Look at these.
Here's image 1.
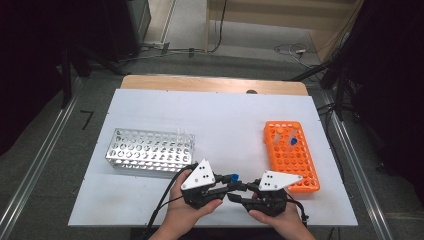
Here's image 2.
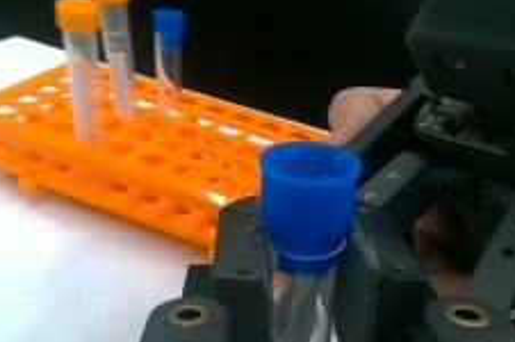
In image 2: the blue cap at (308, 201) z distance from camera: 4 inches.
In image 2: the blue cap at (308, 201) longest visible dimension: 1 inch.
